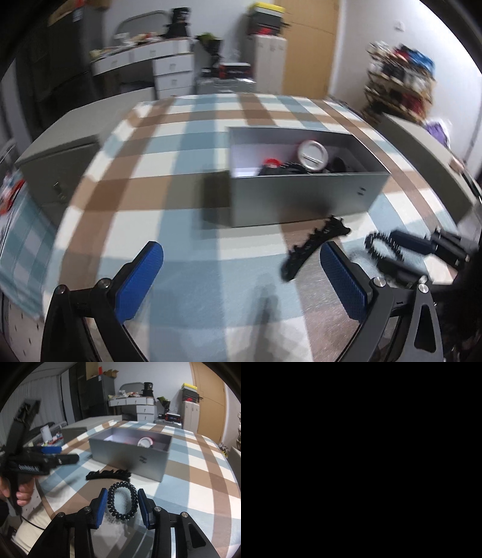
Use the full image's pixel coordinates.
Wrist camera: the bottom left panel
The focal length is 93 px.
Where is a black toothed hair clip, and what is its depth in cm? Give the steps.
Pixel: (107, 475)
Opposite edges: (87, 474), (131, 475)
Size in the image = √((131 − 87)² + (475 − 474)²) = 44 px
Actual size ≈ 9.0 cm
Distance = focal length × actual size / size in the image = 93 × 9.0 / 44 = 19.0 cm
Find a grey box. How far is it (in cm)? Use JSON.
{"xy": [128, 458], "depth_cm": 17.4}
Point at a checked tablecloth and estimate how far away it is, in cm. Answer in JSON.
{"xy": [196, 467], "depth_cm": 18.5}
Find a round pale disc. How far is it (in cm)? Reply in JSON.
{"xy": [145, 443], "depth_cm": 22.8}
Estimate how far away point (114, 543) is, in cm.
8.7
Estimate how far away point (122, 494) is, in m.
0.151
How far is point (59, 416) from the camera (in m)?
2.309
